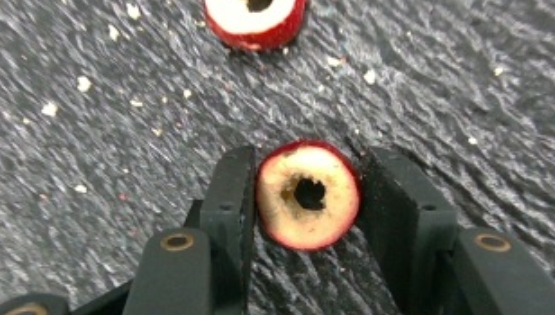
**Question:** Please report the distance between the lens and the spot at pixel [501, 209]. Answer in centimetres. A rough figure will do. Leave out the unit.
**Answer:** 11

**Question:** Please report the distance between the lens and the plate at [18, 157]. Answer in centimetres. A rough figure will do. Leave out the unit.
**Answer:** 13

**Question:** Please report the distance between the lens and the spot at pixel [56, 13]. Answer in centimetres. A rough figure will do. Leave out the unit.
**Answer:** 13

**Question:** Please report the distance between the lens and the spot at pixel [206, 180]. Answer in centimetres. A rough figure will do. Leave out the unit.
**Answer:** 13

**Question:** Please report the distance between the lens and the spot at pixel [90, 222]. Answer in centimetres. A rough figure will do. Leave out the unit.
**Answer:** 13

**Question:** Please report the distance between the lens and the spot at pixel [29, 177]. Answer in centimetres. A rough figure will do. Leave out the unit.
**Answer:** 13

